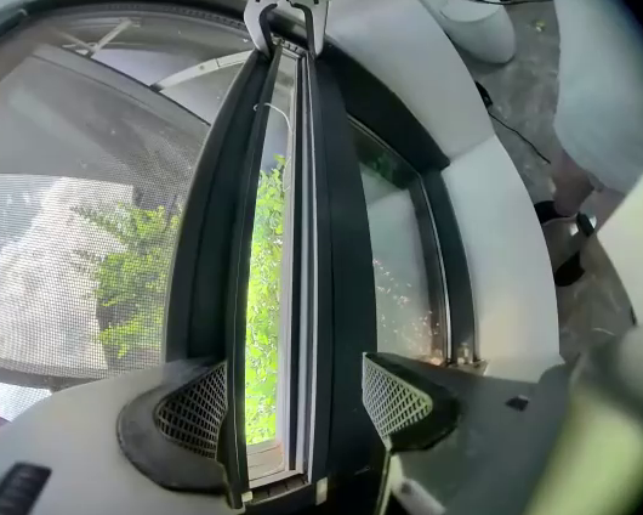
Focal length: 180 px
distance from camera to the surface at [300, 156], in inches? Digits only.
6.9
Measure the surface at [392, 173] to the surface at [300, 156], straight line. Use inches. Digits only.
23.9
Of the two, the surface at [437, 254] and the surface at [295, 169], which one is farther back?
surface at [437, 254]
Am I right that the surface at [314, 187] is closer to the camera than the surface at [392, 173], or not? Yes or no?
yes
